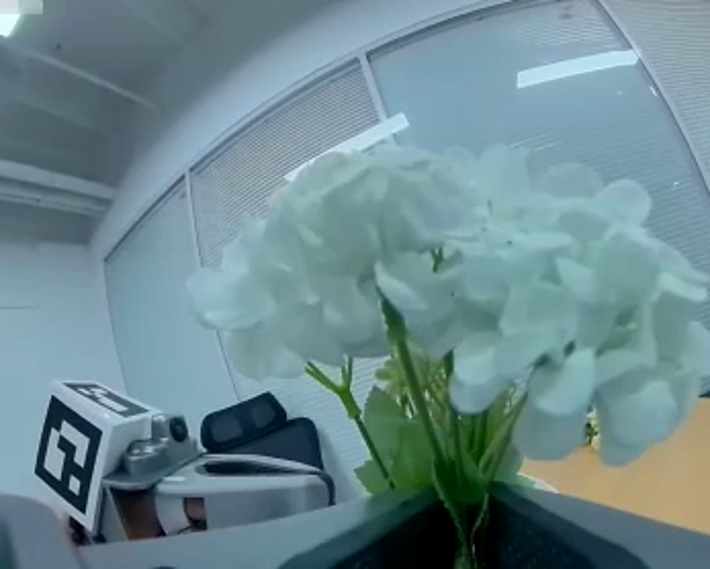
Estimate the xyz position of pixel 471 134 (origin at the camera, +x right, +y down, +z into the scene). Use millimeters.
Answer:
(398, -576, 1059)

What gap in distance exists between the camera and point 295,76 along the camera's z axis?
4.795ft

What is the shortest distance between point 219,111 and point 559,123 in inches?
66.79

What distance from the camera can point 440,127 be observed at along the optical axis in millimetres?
1116

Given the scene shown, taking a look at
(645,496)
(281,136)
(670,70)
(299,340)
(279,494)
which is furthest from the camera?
(281,136)

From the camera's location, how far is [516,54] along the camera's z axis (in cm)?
100.6

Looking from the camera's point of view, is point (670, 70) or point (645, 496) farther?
point (670, 70)

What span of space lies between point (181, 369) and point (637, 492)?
76.66 inches

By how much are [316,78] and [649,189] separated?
4.851 ft

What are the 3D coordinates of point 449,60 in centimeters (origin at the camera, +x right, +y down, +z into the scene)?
(31.9, -94.4, 113.0)

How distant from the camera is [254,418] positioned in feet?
4.104

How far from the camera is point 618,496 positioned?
299 mm

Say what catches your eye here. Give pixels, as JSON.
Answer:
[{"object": "flower heads", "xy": [465, 308]}]

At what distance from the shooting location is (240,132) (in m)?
1.586

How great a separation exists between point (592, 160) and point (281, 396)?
154.7 cm

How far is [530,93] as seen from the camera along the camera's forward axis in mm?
969

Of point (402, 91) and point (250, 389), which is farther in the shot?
point (250, 389)

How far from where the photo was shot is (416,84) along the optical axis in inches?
46.51
